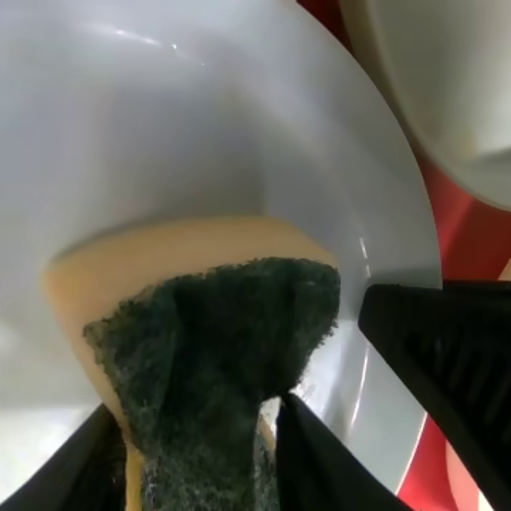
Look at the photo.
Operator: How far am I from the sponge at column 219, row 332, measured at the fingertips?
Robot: 25 millimetres
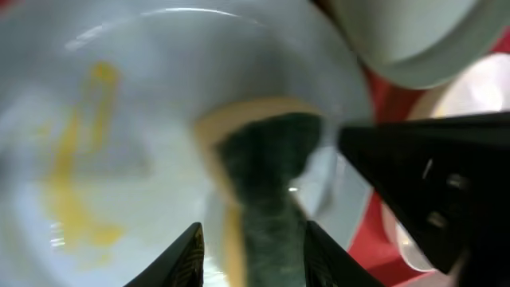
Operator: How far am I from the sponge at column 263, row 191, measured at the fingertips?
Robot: 18 millimetres
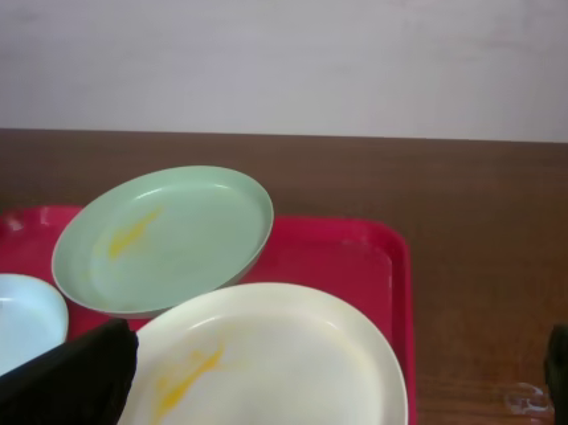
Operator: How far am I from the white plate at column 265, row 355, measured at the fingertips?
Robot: 219 millimetres
